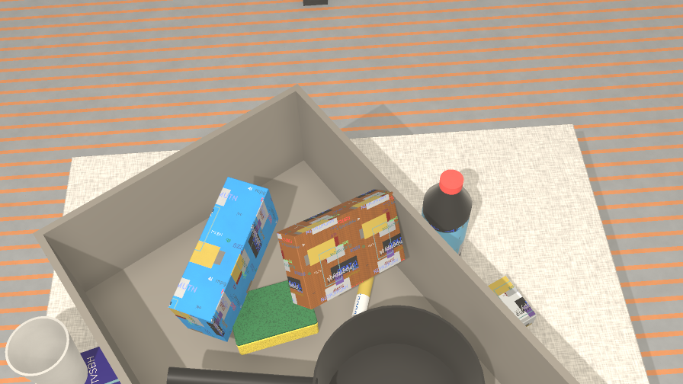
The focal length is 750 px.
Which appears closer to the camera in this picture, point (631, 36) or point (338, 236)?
point (338, 236)

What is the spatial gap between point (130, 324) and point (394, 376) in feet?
1.219

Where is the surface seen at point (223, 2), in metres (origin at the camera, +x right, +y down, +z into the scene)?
(-0.399, -0.642, 2.528)

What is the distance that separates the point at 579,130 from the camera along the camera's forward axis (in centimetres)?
219.6

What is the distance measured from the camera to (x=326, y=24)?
2.461m

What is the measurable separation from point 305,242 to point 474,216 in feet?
1.166

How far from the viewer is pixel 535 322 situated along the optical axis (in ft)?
3.372

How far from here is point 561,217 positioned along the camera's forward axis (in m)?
1.118

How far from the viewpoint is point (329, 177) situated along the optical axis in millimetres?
1120

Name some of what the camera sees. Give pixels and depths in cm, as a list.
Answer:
- box (341, 248): 89.9 cm
- battery (363, 296): 103.1 cm
- bottle (448, 209): 96.2 cm
- cup (43, 351): 97.7 cm

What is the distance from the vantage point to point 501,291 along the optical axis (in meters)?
1.024

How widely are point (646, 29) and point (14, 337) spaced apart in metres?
2.158

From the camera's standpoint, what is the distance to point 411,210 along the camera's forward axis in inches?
36.65

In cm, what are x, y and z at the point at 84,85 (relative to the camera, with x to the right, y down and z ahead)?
(-80.8, -33.4, 234.1)

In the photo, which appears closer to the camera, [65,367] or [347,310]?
[65,367]

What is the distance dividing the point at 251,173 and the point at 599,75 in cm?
155.2

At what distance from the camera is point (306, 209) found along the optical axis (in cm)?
113.2

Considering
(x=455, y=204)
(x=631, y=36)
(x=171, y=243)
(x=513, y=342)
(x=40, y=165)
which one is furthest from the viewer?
(x=631, y=36)
